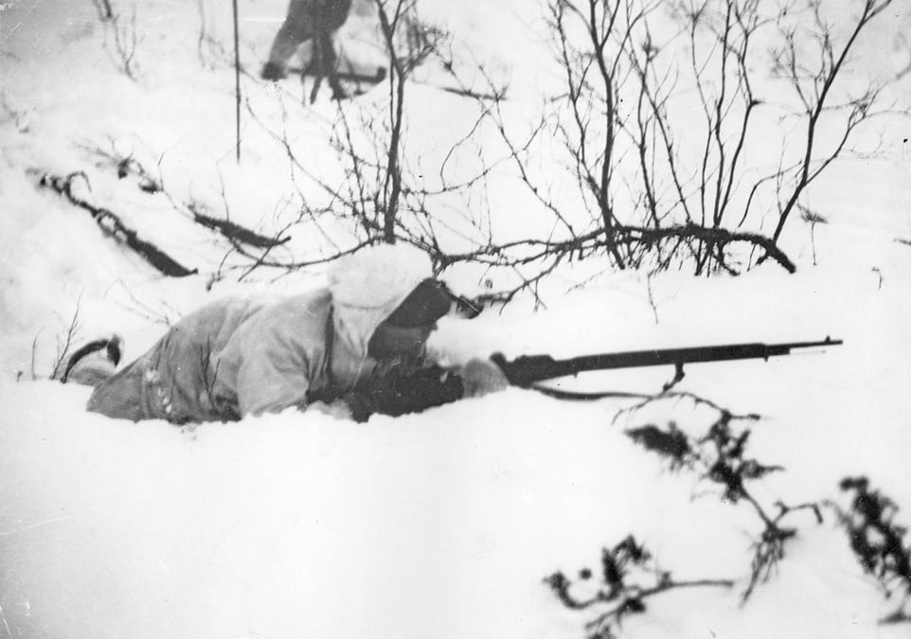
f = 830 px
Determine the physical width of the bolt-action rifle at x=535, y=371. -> 0.3 feet
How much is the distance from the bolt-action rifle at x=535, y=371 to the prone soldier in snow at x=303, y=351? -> 1.9 feet
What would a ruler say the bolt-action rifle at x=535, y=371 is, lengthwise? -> 4.0 feet
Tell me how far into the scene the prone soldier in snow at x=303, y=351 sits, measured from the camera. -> 6.7 feet
